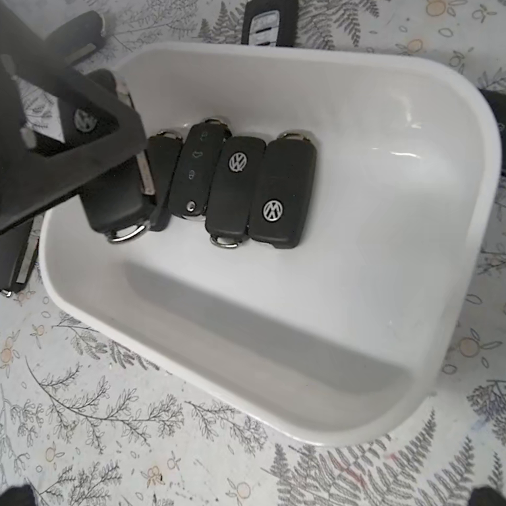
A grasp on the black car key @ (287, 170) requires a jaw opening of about 3.5 cm.
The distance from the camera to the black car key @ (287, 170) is 26.8 cm.
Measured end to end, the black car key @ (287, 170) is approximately 6.7 cm.
